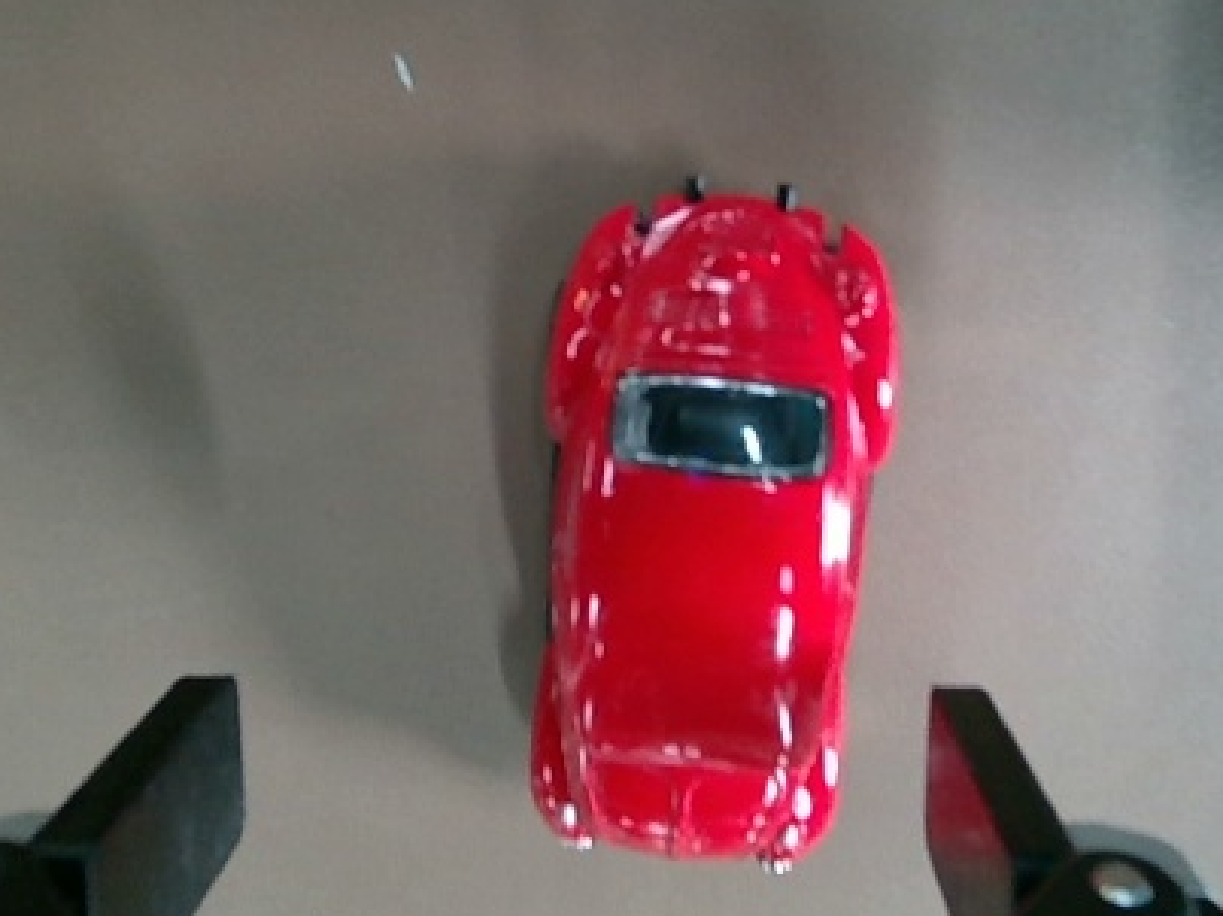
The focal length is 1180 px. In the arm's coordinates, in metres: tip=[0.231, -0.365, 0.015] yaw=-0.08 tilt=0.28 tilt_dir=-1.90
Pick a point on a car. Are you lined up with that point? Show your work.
Car: pixel (720, 383)
Spot straight below the gripper: (594, 711)
Gap right in the picture ≈ 0.017 m
Gap up in the picture ≈ 0.053 m
Picture right, in the arm's axes = (cos(yaw), sin(yaw)) = (cos(-0.08), sin(-0.08)) = (0.997, -0.080)
Picture up, in the arm's axes = (-sin(yaw), cos(yaw)) = (0.080, 0.997)
Move = gap right * picture right + gap up * picture up = 0.017 * (0.997, -0.080) + 0.053 * (0.080, 0.997) = (0.021, 0.051) m
Target = tip + move = (0.231, -0.365) + (0.021, 0.051) = (0.252, -0.314) m
Length of the move = sqrt(0.021^2 + 0.051^2) = 0.055 m
Lined up (within 0.02 m)? 0.055 >= 0.02, so no
